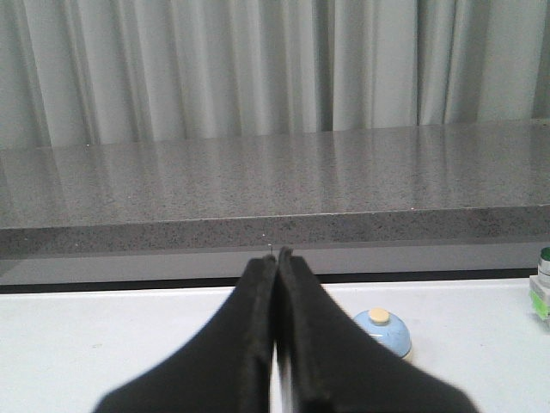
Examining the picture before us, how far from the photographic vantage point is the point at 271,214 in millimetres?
529

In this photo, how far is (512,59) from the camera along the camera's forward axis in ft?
3.582

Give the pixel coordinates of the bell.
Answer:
(386,331)

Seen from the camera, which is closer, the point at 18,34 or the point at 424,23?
the point at 424,23

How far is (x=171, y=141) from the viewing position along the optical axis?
1.169 m

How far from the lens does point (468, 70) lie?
109.5cm

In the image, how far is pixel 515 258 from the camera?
1.678 feet

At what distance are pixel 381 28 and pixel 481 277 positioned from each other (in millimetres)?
733

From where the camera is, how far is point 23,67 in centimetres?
117.4

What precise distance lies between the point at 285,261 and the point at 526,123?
1102 millimetres

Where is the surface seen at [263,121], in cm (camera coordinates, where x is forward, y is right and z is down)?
(115.9, -3.4, -18.1)

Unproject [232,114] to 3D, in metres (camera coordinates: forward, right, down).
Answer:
(1.189, -0.122, -0.205)

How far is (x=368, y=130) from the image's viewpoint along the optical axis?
43.86 inches

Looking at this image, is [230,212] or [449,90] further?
[449,90]

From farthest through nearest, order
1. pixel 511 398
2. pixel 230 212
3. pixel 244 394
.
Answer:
pixel 230 212
pixel 511 398
pixel 244 394

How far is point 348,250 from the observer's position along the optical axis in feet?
1.759

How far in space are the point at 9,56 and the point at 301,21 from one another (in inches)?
31.29

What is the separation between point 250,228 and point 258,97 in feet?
2.230
